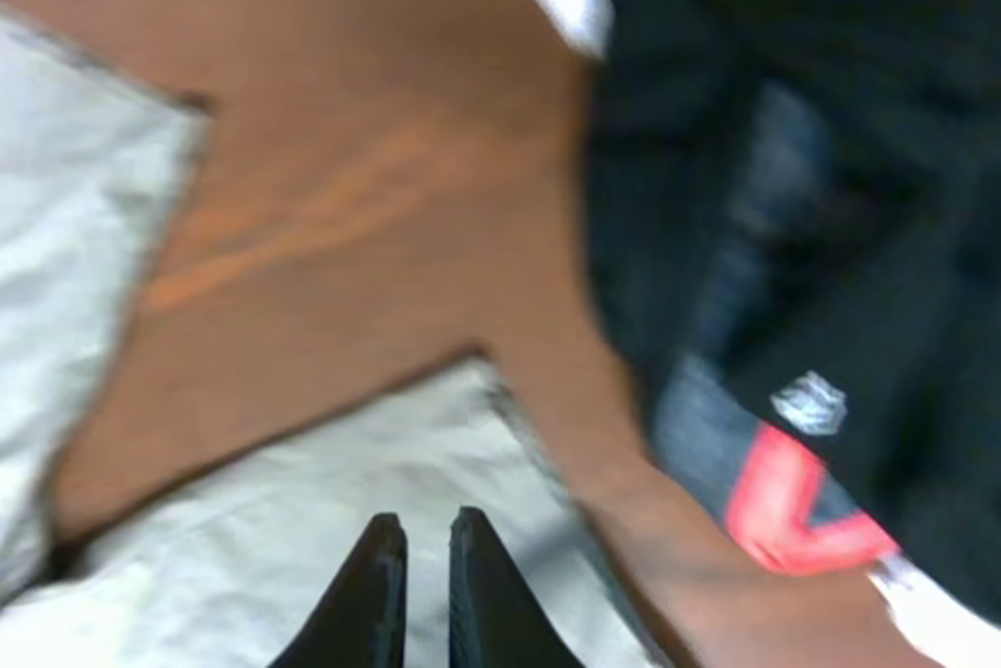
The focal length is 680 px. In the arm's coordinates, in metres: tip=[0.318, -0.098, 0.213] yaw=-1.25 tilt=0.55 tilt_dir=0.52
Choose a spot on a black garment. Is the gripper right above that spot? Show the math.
Black garment: pixel (931, 38)
Spot straight below the gripper: (487, 440)
Gap right in the image ≈ 0.172 m
Gap up in the image ≈ 0.160 m
Image right, in the arm's axes = (cos(yaw), sin(yaw)) = (cos(-1.25), sin(-1.25)) = (0.315, -0.949)
Image up, in the arm's axes = (-sin(yaw), cos(yaw)) = (0.949, 0.315)
Move = gap right × image right + gap up × image up = 0.172 × (0.315, -0.949) + 0.160 × (0.949, 0.315) = (0.206, -0.113) m
Goal = tip + move = (0.318, -0.098) + (0.206, -0.113) = (0.524, -0.211) m
Distance to move = √(0.206² + (-0.113)²) = 0.235 m
Lined up (within 0.02 m)? 0.235 ≥ 0.02, so no
